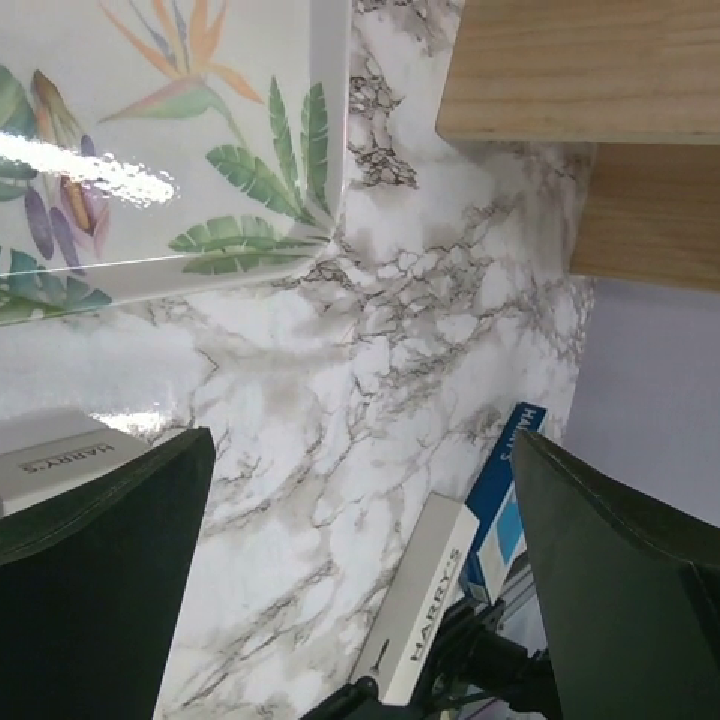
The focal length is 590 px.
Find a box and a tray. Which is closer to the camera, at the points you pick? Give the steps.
Box: pixel (497, 546), depth ~ 59.3 cm
Tray: pixel (107, 150), depth ~ 20.4 cm
Comparison: 20.4 < 59.3
Closer: tray
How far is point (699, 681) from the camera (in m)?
0.065
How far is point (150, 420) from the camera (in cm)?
25.1
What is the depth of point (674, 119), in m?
0.319
